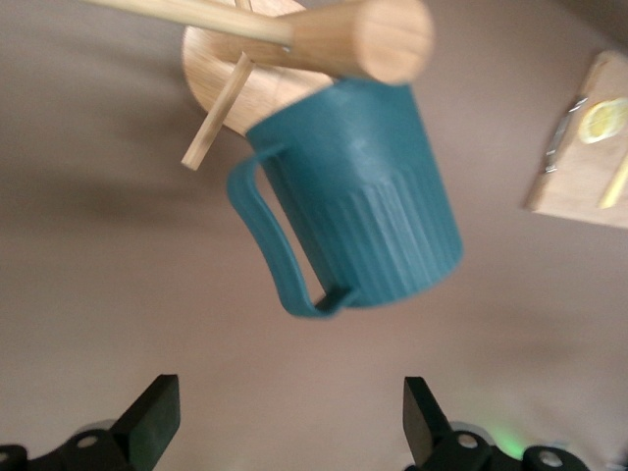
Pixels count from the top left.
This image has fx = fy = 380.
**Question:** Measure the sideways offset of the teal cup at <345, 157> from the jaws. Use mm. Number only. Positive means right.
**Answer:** 22

